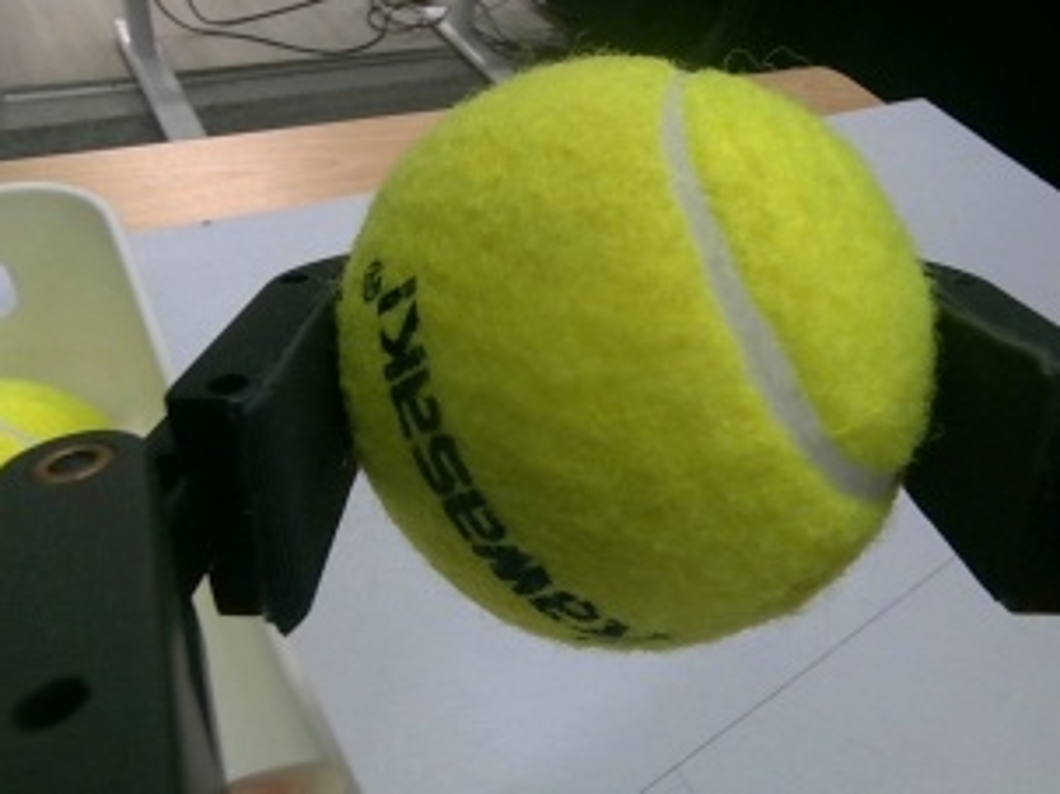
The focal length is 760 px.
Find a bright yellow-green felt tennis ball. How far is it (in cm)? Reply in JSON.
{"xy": [638, 344], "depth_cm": 5.6}
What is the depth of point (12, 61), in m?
1.560
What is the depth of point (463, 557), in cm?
6.8
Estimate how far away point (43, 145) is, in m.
1.409
